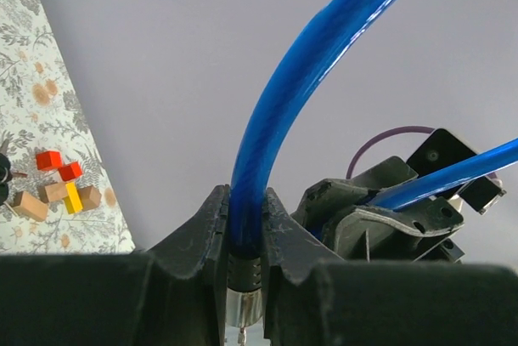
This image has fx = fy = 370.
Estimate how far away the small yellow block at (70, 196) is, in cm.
60.9
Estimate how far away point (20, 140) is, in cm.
54.1
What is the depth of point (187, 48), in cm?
73.3
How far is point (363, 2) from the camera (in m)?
0.087
